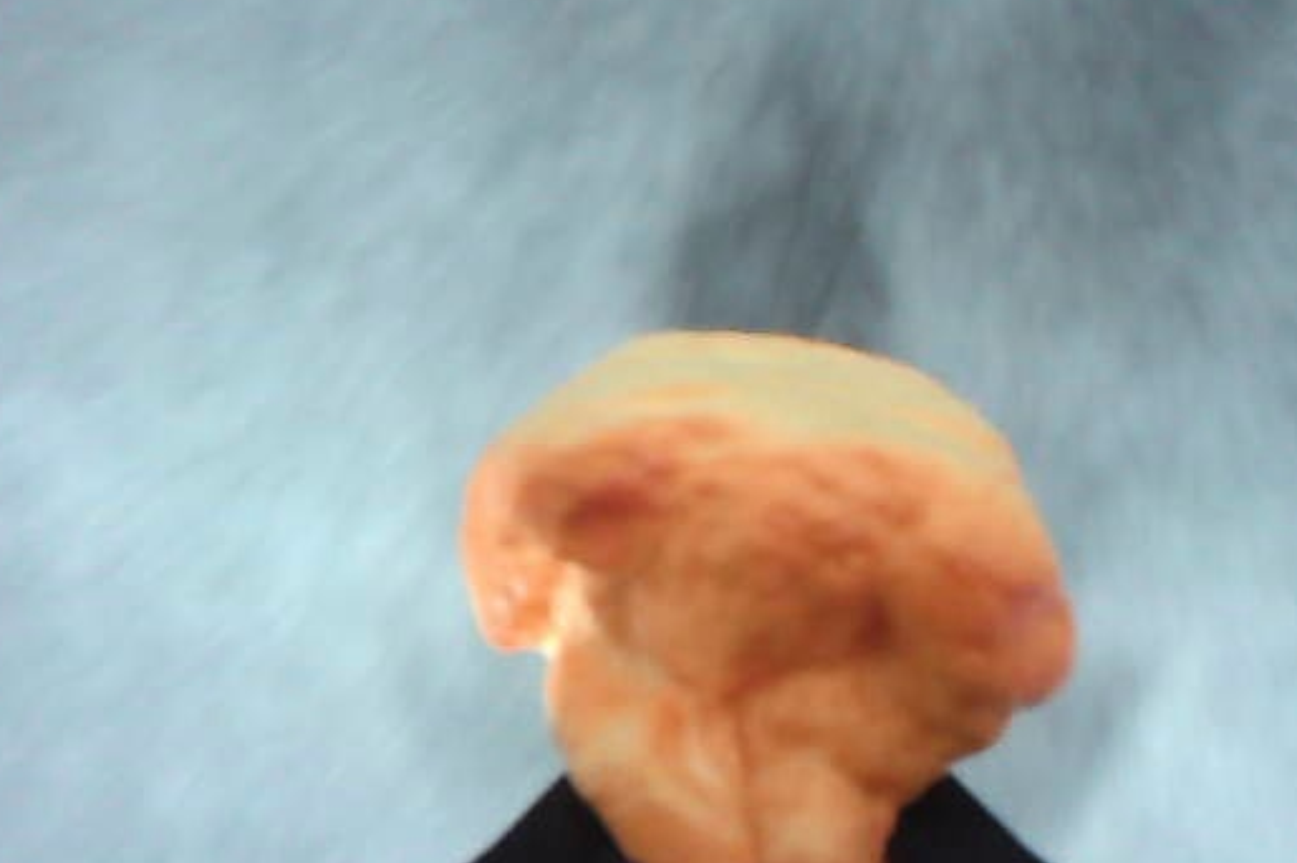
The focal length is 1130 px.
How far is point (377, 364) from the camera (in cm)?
14.3
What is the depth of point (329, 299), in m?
0.140
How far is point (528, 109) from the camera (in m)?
0.127
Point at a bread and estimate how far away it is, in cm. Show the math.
Position in the image: (770, 622)
Edge pixels: (568, 768), (1020, 477)
Size in pixels = √((1020 - 568)² + (768 - 477)²) = 538 px
Physical size ≈ 4.2 cm
Depth = focal length × physical size / size in pixels = 1130 × 4.2 / 538 = 8.8 cm
